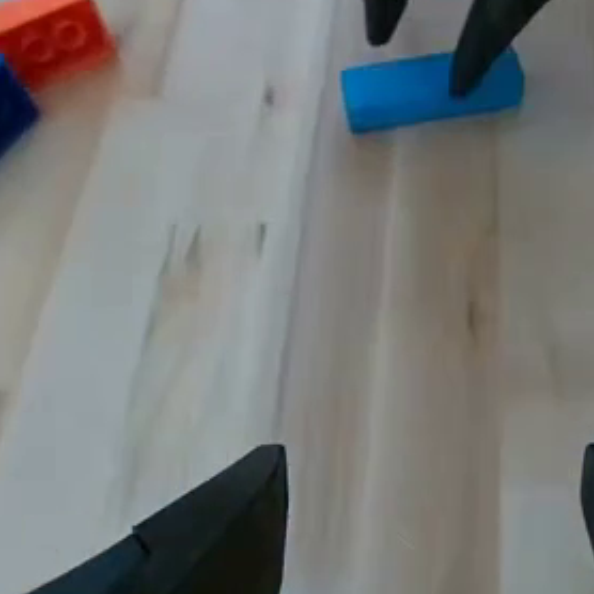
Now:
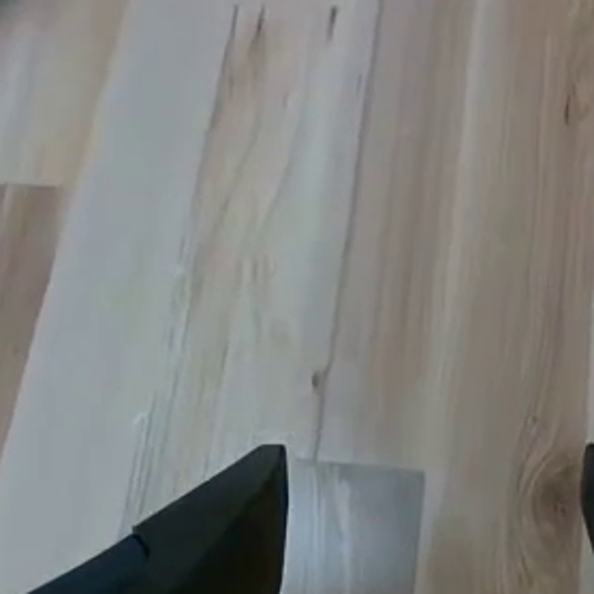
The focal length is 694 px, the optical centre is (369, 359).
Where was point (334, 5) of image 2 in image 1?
[263, 222]
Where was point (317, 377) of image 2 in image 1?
hidden
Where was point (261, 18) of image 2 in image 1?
[197, 236]
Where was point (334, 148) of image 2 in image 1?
[261, 353]
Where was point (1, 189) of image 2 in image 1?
out of view
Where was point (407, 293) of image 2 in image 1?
[328, 491]
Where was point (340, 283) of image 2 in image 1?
hidden
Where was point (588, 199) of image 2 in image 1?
[491, 399]
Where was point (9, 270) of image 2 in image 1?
out of view
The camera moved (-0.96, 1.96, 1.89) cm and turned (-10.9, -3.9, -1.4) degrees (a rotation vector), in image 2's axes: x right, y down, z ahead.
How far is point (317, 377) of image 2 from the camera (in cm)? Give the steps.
Match in image 1: hidden, so can't triangulate
Depth by eye ≈ 20.8 cm
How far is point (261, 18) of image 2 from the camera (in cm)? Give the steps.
Match in image 1: (197, 236)
Lens distortion: small
Without the rotation = (197, 236) rotated by (10.9, 3.9, 1.4) degrees = (243, 92)
Disparity in y = 92 - 18 = 74 px
Pixels from centre = 92 - 359 = -267 px
Depth = (focal length * move down - pixels from centre * move ahead) / disparity = (694 * 1.96 - (-267) * 1.89) / 74 = (1360.24 - (-504.63)) / 74 = 1864.87 / 74 = 25.2 cm
